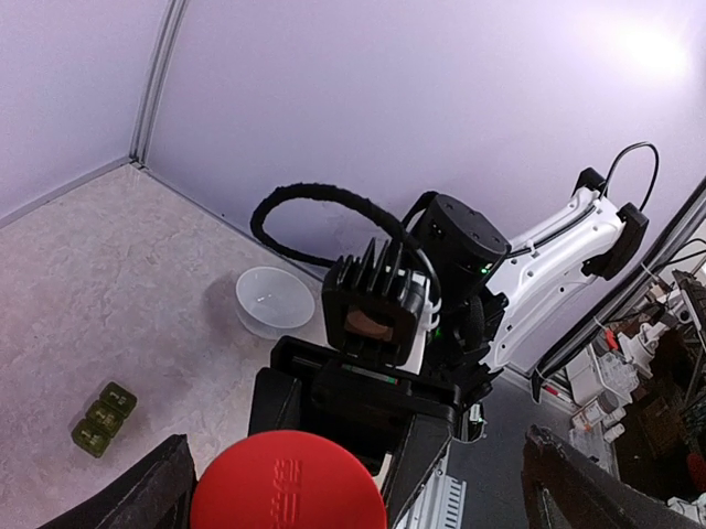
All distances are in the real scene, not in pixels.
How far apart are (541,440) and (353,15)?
0.651 metres

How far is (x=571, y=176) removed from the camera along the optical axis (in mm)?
579

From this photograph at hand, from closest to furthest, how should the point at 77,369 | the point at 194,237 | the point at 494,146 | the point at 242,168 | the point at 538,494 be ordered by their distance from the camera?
the point at 538,494 → the point at 77,369 → the point at 494,146 → the point at 194,237 → the point at 242,168

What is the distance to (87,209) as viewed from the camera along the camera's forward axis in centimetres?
56.9

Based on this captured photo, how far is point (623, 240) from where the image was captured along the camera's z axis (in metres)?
0.364

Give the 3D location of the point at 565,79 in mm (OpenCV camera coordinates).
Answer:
(335, -294, 509)

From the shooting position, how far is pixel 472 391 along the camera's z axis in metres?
0.508

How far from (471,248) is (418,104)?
0.456 meters

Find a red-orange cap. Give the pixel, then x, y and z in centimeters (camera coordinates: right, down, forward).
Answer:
[289, 485], at (-1.6, 5.4, 8.4)

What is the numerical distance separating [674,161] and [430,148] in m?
0.448

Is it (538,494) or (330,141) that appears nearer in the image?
(538,494)

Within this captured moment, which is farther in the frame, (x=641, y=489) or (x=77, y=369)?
(x=641, y=489)

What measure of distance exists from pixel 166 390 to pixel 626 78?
0.814 meters

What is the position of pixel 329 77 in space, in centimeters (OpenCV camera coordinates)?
(-4.3, -32.0, 61.3)

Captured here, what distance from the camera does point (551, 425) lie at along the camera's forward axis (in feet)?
2.284

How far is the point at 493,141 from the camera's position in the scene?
593 mm

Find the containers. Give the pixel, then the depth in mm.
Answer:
[104, 419], 340 mm

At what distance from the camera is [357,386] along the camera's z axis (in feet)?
0.582

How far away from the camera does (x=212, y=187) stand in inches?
30.79

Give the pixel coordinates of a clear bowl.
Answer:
(274,301)
